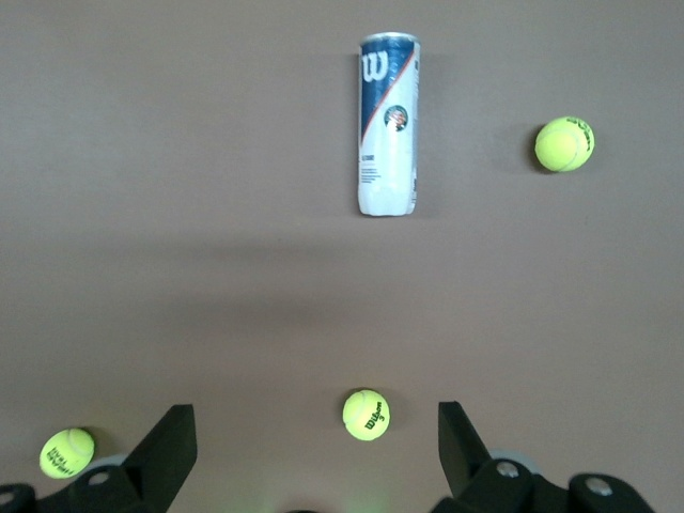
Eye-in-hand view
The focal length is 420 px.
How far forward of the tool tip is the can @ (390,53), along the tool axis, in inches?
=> 13 in
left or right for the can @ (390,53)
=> right
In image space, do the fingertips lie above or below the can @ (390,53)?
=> below
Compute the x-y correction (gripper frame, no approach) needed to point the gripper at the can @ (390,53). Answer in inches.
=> 3 in right, then 10 in up
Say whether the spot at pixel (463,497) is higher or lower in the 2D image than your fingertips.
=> lower
